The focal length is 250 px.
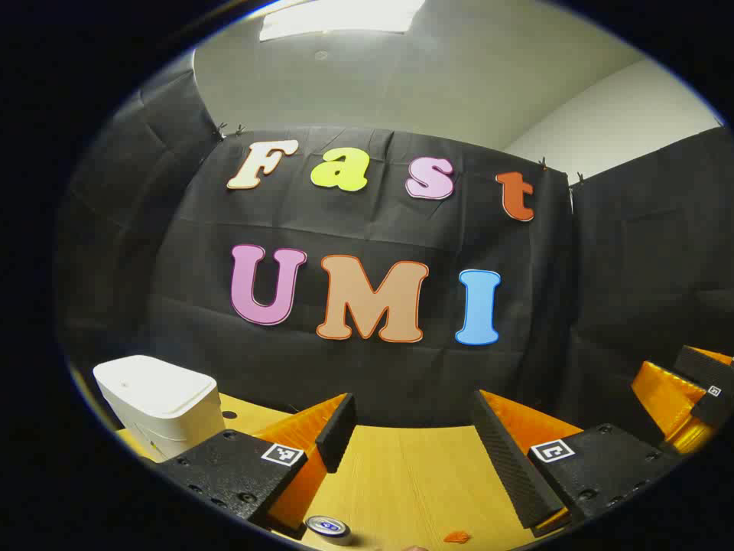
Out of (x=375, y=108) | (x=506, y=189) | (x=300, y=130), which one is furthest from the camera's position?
(x=375, y=108)

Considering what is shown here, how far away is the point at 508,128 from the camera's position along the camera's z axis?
142.9cm

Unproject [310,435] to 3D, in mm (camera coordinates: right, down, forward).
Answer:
(-32, 87, 92)

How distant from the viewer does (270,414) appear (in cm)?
62.5

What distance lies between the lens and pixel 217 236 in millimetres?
821

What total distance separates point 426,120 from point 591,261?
6.050 ft

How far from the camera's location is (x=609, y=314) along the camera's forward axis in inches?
18.10

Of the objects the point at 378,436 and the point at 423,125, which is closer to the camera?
the point at 378,436

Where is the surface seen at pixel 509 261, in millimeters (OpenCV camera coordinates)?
(482, -57, 721)

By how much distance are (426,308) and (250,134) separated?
4.087ft

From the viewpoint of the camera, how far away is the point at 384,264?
77.7 cm

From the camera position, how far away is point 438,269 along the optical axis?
0.76 metres

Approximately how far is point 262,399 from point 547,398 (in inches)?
40.13

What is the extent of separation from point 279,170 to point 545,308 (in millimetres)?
1164

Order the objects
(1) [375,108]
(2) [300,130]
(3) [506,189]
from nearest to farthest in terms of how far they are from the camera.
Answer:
(3) [506,189] < (2) [300,130] < (1) [375,108]

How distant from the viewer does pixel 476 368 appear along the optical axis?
67.1 cm

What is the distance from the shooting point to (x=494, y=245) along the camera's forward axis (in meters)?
0.75

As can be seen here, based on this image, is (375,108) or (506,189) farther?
(375,108)

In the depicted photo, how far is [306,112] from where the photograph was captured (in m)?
1.69

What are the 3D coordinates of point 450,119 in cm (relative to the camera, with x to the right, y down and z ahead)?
(62.2, -151.0, 155.0)

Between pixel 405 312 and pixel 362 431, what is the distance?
46.1 cm

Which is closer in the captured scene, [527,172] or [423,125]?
[527,172]

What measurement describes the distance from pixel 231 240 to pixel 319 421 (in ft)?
2.93
